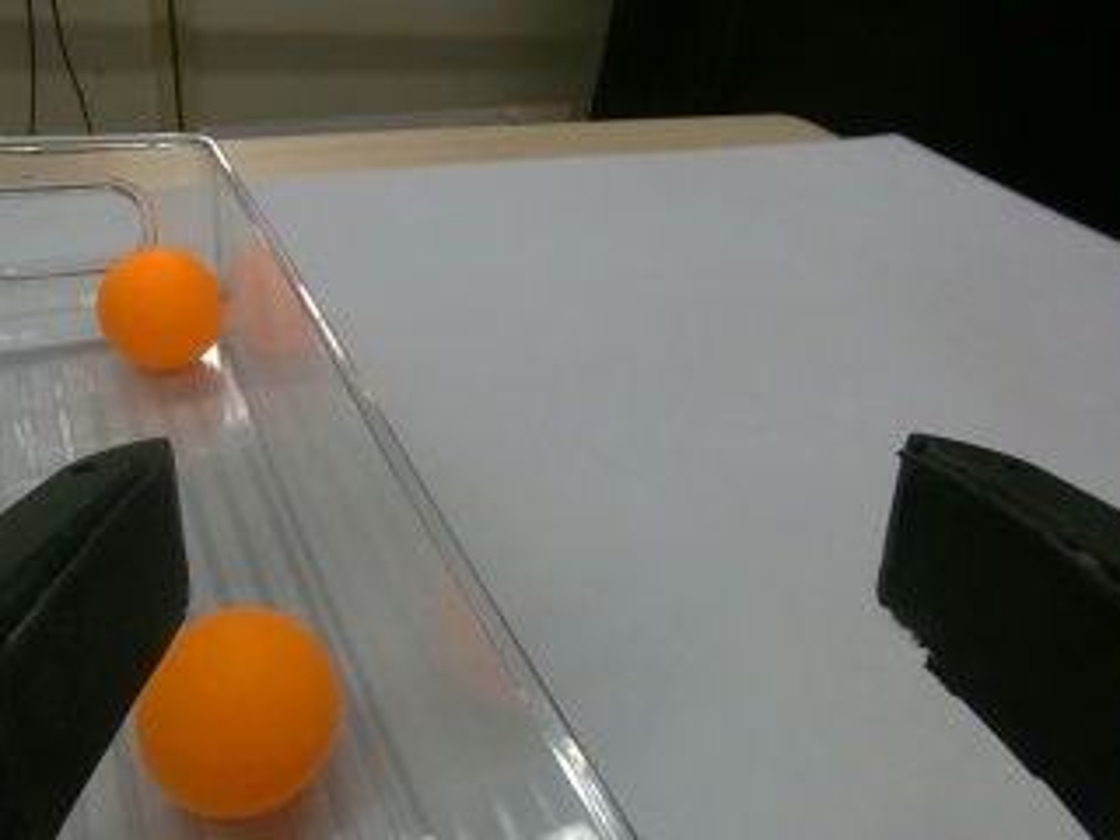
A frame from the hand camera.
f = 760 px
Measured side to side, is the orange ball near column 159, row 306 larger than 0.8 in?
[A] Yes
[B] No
[A]
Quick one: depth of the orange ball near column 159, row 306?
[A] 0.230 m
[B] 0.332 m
[A]
